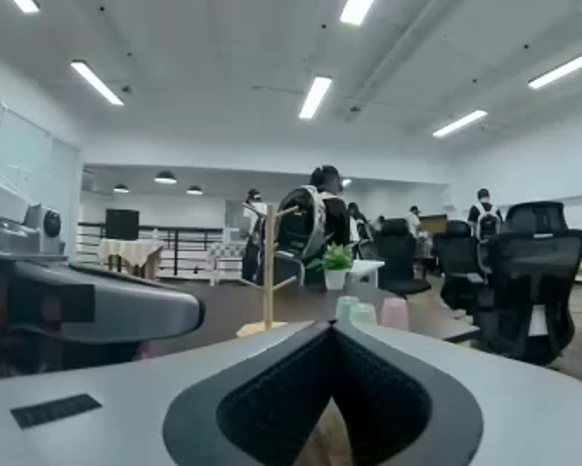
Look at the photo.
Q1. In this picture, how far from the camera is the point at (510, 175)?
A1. roughly 3.86 meters

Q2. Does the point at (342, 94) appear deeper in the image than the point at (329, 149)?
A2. nope

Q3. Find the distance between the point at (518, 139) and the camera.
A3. roughly 3.58 meters

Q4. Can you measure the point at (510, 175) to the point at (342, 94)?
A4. roughly 3.66 meters

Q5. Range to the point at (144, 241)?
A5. roughly 4.01 meters

